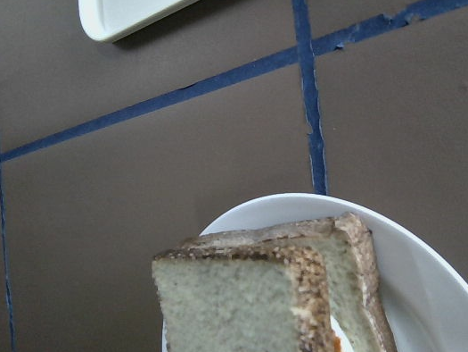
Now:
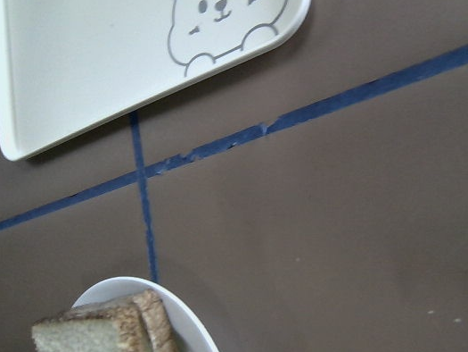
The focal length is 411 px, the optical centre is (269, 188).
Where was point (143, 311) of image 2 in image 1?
[354, 245]
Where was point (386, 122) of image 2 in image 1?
out of view
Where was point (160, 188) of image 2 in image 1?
[341, 70]
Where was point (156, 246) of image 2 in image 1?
[328, 155]
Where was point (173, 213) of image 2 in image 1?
[363, 107]
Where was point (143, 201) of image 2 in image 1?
[309, 90]
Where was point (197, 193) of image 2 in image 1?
[413, 74]
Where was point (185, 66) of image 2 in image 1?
out of view
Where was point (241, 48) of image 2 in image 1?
out of view
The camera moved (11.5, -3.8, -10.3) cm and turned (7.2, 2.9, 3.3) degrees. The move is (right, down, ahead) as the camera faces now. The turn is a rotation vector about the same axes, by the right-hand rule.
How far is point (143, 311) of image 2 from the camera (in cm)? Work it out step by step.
In image 1: (354, 245)
Lens distortion: small
Corrected for the turn = (354, 245) rotated by (-7.2, -2.9, -3.3) degrees = (339, 294)
Parallax in x = 339 - 143 = 196 px
Pixels from centre = 339 - 269 = 70 px
Depth = (focal length · move right - pixels from centre · move ahead) / parallax = (411 · 11.5 - 70 · (-10.3)) / 196 = (4726.5 - (-721)) / 196 = 5447.5 / 196 = 27.8 cm
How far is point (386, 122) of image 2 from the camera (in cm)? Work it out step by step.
In image 1: out of view, so can't triangulate
Estimated depth ≈ 24.5 cm
